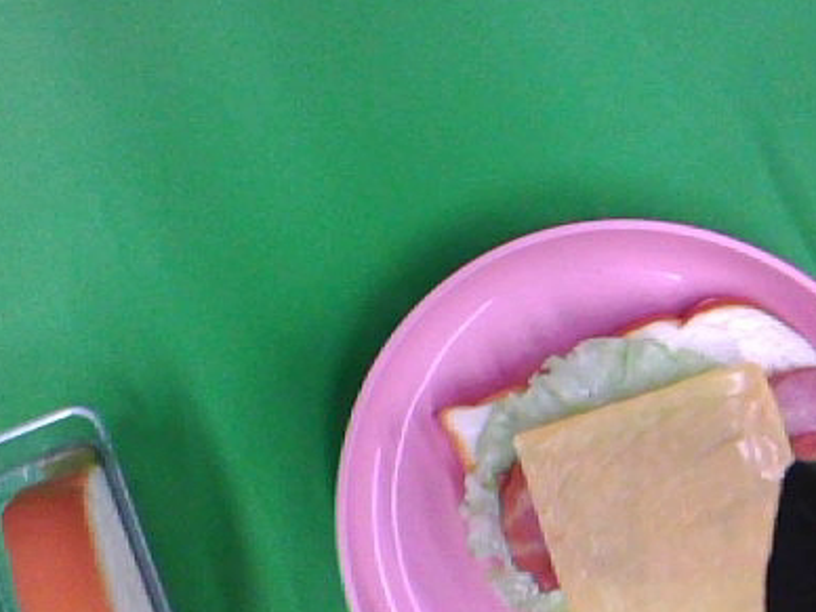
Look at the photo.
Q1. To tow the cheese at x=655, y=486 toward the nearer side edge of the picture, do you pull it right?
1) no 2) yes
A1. 2) yes

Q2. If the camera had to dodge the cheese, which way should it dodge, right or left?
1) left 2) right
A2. 1) left

